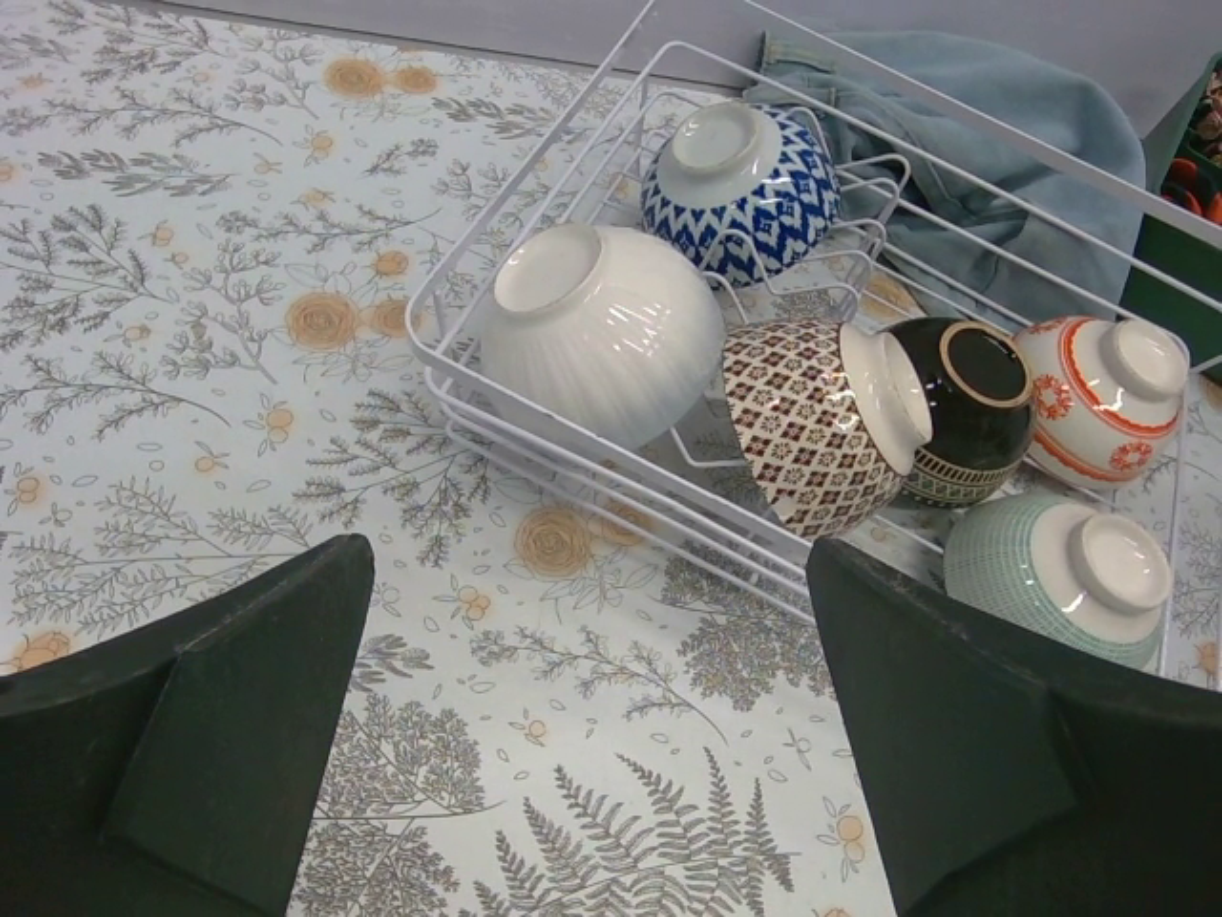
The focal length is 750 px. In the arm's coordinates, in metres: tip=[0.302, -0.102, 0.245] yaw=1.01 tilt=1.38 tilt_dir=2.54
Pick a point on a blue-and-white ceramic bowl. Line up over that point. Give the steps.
Blue-and-white ceramic bowl: pixel (739, 167)
Where the gripper would land: (491, 732)
Gap right in the picture ≈ 0.098 m
Gap up in the picture ≈ 0.263 m
Picture right, in the arm's axes = (cos(yaw), sin(yaw)) = (cos(1.01), sin(1.01)) = (0.532, 0.847)
Picture up, in the arm's axes = (-sin(yaw), cos(yaw)) = (-0.847, 0.532)
Move = gap right × picture right + gap up × picture up = 0.098 × (0.532, 0.847) + 0.263 × (-0.847, 0.532) = (-0.171, 0.223) m
Target = tip + move = (0.302, -0.102) + (-0.171, 0.223) = (0.131, 0.121) m
Length of the move = √((-0.171)² + 0.223²) = 0.281 m
Lined up before moving (within 0.02 m)? 0.281 ≥ 0.02, so no
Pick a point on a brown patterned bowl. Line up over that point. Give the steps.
Brown patterned bowl: pixel (829, 411)
Where the gripper would land: (491, 732)
Gap right in the picture ≈ 0.122 m
Gap up in the picture ≈ 0.113 m
Picture right, in the arm's axes = (cos(yaw), sin(yaw)) = (cos(1.01), sin(1.01)) = (0.532, 0.847)
Picture up, in the arm's axes = (-sin(yaw), cos(yaw)) = (-0.847, 0.532)
Move = gap right × picture right + gap up × picture up = 0.122 × (0.532, 0.847) + 0.113 × (-0.847, 0.532) = (-0.031, 0.163) m
Target = tip + move = (0.302, -0.102) + (-0.031, 0.163) = (0.271, 0.061) m
Length of the move = √((-0.031)² + 0.163²) = 0.166 m
Lined up before moving (within 0.02 m)? 0.166 ≥ 0.02, so no
